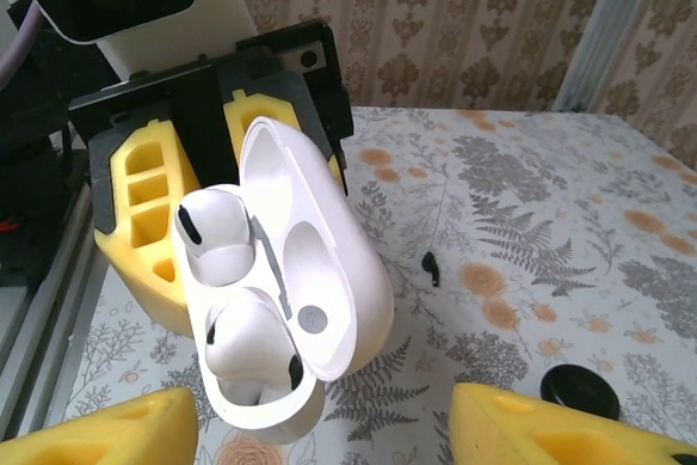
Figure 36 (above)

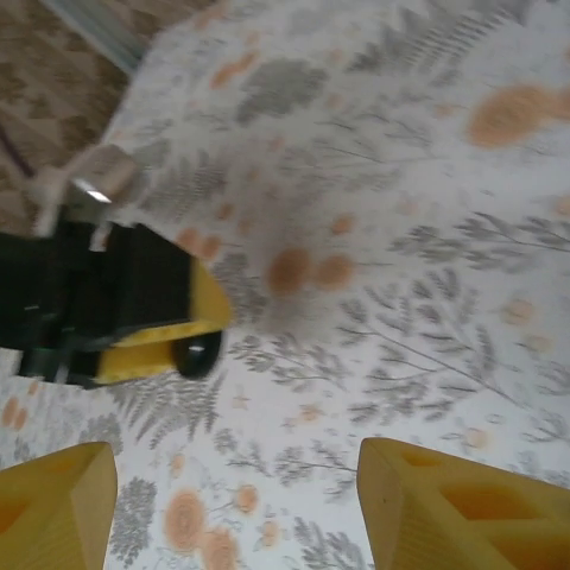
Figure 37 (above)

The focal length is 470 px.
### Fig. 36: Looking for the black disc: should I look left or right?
right

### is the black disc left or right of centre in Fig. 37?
left

